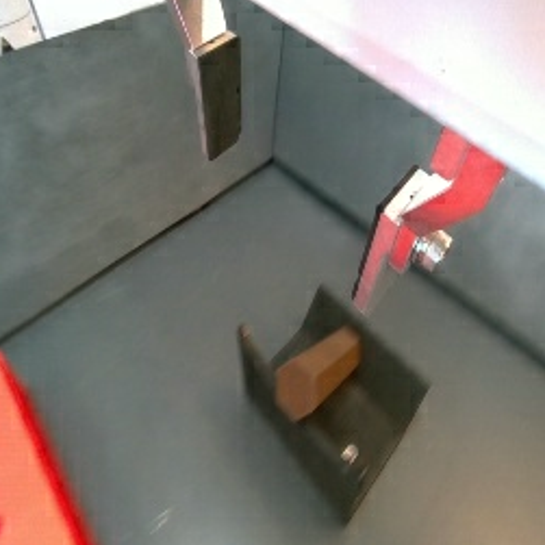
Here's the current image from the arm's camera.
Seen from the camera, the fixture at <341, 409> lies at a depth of 12 inches.
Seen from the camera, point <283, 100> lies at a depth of 21 inches.
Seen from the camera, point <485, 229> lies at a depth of 14 inches.
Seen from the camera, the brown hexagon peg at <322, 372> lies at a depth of 9 inches.
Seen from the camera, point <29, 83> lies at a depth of 15 inches.
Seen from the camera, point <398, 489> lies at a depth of 11 inches.
